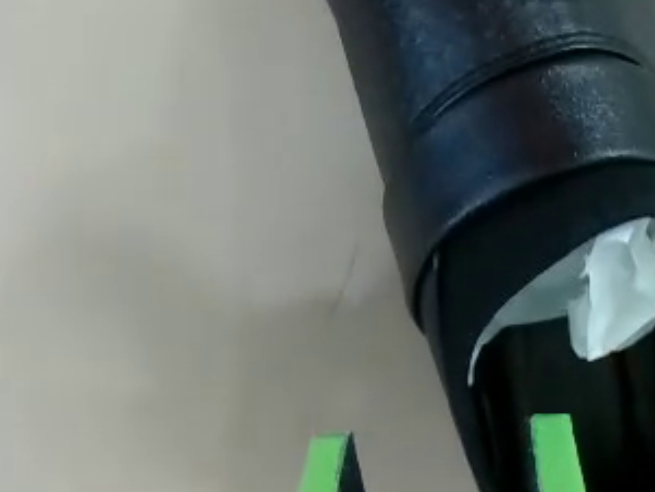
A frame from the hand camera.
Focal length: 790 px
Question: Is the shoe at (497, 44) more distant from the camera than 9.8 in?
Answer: no

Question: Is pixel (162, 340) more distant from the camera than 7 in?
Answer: yes

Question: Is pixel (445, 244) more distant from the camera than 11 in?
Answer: no

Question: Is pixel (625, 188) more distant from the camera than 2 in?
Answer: yes

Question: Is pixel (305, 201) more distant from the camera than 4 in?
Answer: yes

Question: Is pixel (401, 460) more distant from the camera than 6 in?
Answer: yes

